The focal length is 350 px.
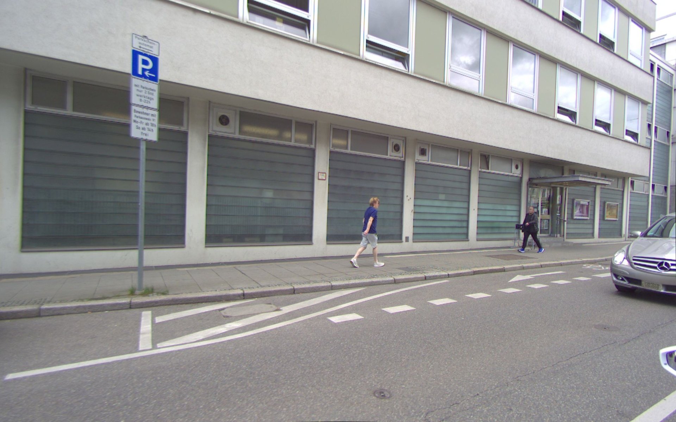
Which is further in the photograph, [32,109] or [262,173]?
[262,173]

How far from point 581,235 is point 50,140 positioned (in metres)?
21.7

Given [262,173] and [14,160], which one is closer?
[14,160]

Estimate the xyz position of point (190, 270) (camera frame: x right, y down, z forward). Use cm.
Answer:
(-314, 115, 726)

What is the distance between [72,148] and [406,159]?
906 centimetres

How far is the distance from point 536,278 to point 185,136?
347 inches

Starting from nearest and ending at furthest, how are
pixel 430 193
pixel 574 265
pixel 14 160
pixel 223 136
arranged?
pixel 14 160 → pixel 223 136 → pixel 574 265 → pixel 430 193

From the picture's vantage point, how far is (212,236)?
8684mm

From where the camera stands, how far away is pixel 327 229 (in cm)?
1044

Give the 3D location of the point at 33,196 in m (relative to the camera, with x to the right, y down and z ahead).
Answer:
(-6.06, -0.32, 6.84)

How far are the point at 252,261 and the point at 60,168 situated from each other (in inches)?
170

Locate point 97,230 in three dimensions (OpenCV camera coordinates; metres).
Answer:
(-5.19, 0.35, 7.40)

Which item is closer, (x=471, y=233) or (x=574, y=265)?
(x=574, y=265)

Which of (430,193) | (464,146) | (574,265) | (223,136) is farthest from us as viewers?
(464,146)

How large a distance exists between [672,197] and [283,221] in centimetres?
2833

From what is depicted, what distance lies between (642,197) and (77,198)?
29.4 m

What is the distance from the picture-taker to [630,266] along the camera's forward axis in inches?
270

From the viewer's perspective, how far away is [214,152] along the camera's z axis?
8561 mm

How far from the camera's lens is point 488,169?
14.0 metres

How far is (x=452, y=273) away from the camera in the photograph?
846 cm

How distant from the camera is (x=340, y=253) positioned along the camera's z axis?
10356mm

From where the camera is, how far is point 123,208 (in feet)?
24.9

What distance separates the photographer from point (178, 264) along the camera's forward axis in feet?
25.8
